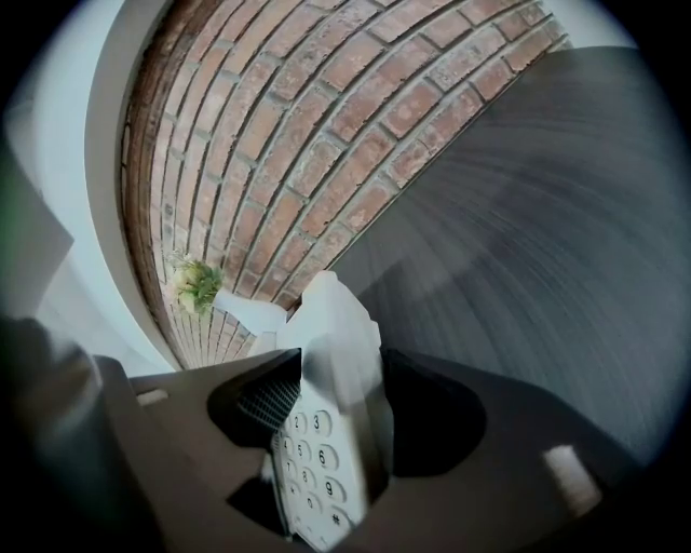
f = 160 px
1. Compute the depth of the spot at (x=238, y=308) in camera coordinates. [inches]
Approximately 14.7 inches.
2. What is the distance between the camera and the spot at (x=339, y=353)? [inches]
Approximately 3.3 inches.
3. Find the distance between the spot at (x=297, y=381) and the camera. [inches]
Approximately 3.5 inches.
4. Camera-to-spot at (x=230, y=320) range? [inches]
Approximately 22.8 inches.
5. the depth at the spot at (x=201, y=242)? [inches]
Approximately 13.9 inches.
